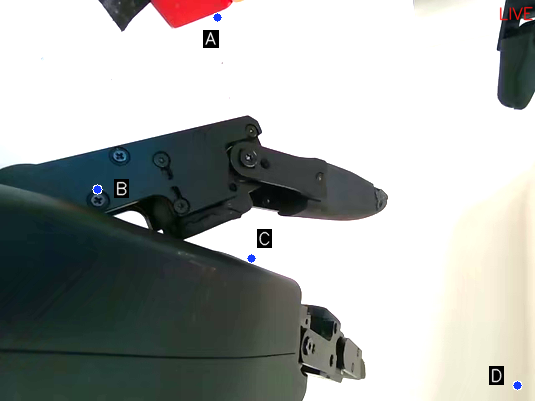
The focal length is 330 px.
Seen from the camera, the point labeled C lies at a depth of 0.285 m.
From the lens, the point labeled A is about 0.230 m away.
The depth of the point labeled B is 0.070 m.
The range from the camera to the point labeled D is 0.591 m.
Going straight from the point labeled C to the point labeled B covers 0.222 m.
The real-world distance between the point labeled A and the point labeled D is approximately 0.759 m.
